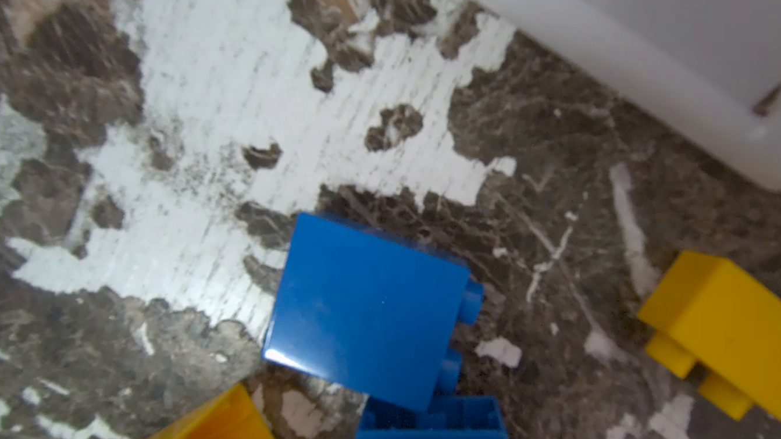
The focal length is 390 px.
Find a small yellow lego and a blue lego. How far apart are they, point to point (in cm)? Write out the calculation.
Small yellow lego: at (721, 322), depth ≈ 8.2 cm
Blue lego: at (373, 301), depth ≈ 8.4 cm
Offset across the image ≈ 7.3 cm
Depth offset = 8.4 − 8.2 = 0.2 cm
Distance = √(offset across the image² + depth offset²) = √(7.3² + 0.2²) = 7.3 cm
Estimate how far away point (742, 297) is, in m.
0.08
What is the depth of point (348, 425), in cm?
10.3
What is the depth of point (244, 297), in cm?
10.1
